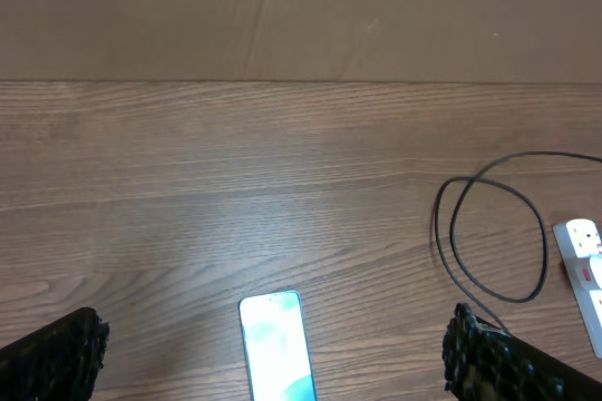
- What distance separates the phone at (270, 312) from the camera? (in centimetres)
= 44.3
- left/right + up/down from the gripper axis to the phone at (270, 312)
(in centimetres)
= left: 1.2, then down: 24.5
